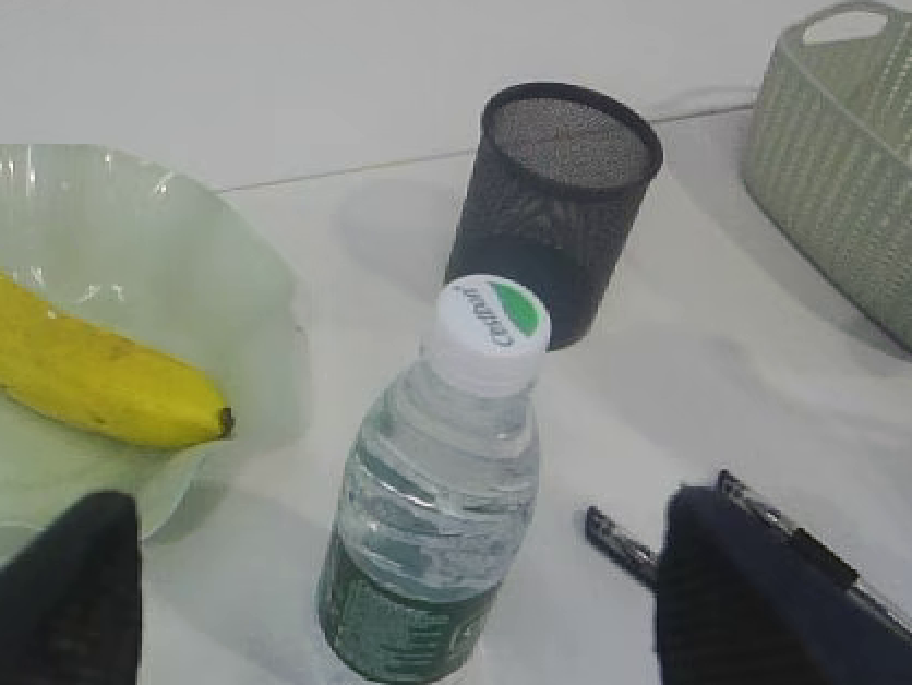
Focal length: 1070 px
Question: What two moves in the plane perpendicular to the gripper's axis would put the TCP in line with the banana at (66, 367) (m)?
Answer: left by 0.128 m, then down by 0.110 m

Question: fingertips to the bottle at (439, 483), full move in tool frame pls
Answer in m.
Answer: right by 0.013 m, then down by 0.086 m, then forward by 0.158 m

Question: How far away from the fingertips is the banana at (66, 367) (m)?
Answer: 0.328 m

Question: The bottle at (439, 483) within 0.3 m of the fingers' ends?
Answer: yep

